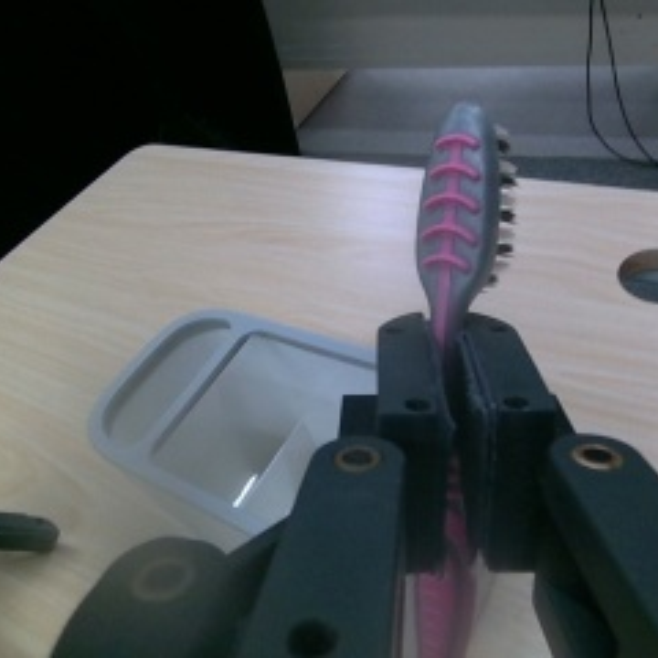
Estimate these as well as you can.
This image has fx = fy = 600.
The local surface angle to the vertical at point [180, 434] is 11°.
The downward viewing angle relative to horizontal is 44°.
